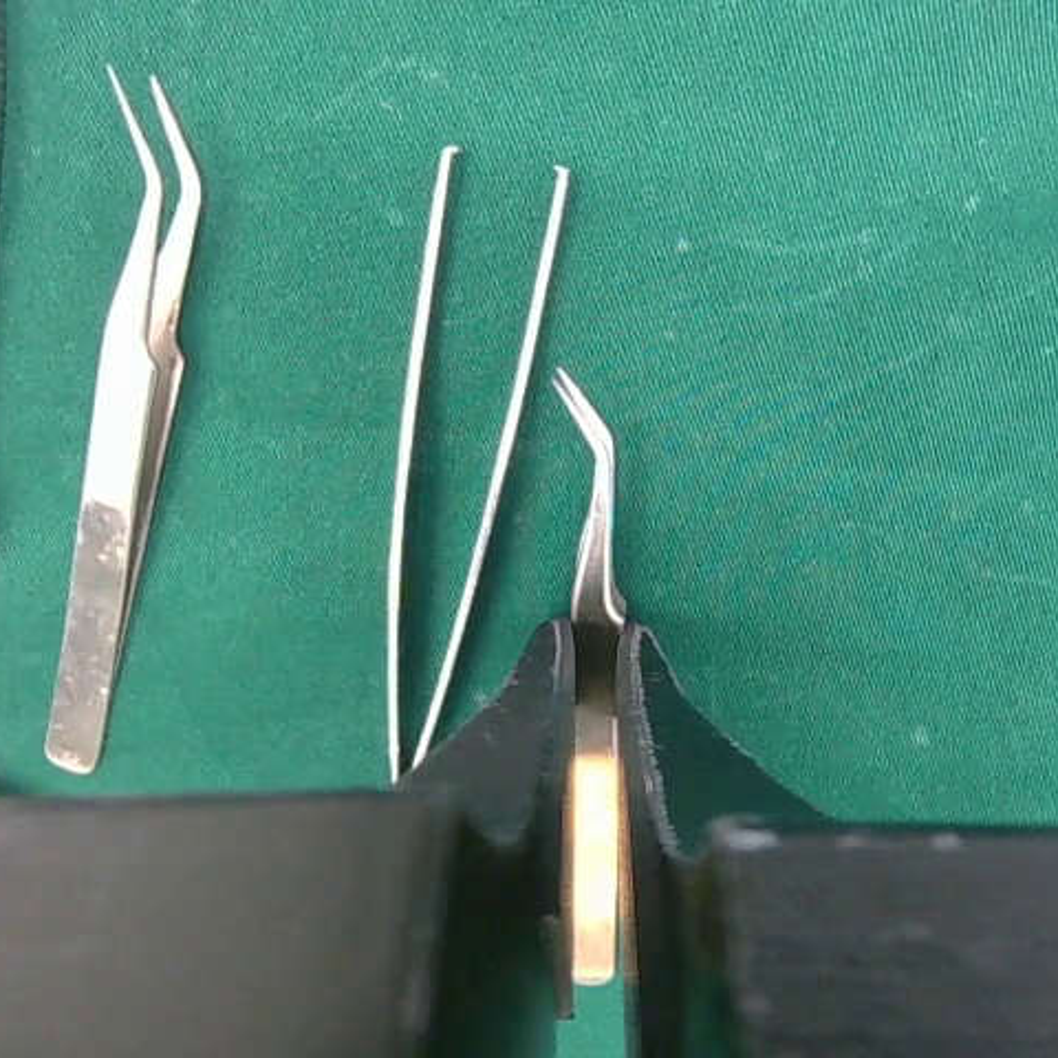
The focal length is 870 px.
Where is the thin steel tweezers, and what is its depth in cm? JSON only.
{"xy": [139, 358], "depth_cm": 13.3}
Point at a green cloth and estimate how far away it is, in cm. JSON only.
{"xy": [924, 298], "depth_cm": 13.0}
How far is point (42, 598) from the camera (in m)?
0.148
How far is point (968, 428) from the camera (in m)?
0.135
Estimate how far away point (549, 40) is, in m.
0.121
